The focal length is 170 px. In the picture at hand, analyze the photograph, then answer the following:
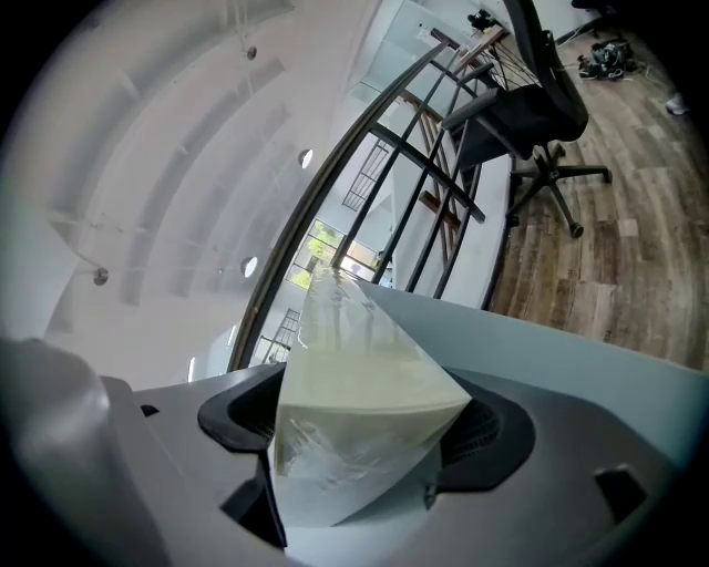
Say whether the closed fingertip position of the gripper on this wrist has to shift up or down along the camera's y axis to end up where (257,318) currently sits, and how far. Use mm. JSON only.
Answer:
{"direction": "down", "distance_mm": 64}

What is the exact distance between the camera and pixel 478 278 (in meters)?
0.775

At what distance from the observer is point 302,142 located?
12.778ft

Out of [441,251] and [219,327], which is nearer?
[441,251]

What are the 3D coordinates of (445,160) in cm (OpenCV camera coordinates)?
(167.4, -232.2, 244.2)

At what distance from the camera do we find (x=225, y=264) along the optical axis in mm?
3860

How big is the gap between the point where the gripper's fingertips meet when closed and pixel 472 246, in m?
1.071

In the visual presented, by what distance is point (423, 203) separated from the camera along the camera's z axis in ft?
7.624

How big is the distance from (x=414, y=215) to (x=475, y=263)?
73.10 inches

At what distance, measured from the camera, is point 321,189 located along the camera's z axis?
0.560 m

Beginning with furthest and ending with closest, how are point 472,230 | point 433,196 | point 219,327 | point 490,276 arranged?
1. point 219,327
2. point 433,196
3. point 472,230
4. point 490,276

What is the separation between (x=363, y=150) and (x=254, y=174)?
3.016 meters

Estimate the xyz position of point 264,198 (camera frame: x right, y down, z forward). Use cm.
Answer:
(-258.3, -246.2, 409.6)

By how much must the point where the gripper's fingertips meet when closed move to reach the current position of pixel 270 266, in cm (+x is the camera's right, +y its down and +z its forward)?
(-28.3, -11.9, 43.1)

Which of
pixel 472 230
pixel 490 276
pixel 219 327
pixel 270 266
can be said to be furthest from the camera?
pixel 219 327

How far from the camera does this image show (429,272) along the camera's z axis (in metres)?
2.516

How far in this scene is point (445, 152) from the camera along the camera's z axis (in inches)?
96.89

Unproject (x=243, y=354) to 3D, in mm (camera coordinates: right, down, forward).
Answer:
(-420, 261, 532)

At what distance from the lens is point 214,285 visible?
12.305 feet

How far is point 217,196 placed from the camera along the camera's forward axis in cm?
268.6

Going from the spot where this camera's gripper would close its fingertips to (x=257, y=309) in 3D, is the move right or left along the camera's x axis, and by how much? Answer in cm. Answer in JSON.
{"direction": "left", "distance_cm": 33.4}

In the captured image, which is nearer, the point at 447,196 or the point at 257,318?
the point at 257,318

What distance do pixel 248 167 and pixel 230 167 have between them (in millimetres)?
528

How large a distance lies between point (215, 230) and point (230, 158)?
1.619 m

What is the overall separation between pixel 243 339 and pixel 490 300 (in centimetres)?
113.5

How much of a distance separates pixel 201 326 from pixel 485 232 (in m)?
4.709

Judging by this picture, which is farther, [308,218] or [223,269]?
[223,269]
